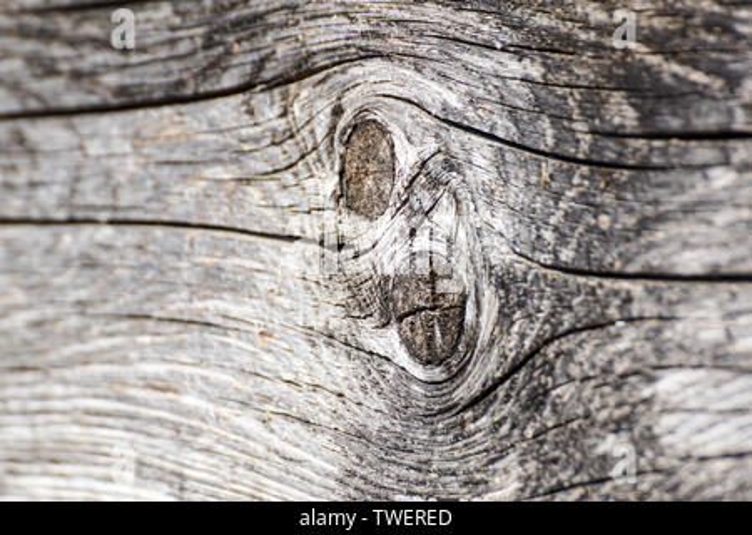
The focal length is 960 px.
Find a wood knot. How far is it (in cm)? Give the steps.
Pixel: (368, 169)
Edge pixels: (368, 218), (370, 119)
Size in pixels = √((370 - 368)² + (218 - 119)²) = 99 px
True size ≈ 2.2 cm
Depth = focal length × true size / size in pixels = 960 × 2.2 / 99 = 21.3 cm
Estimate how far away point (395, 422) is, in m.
0.213
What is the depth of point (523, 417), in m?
0.201
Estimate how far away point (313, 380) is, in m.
0.218
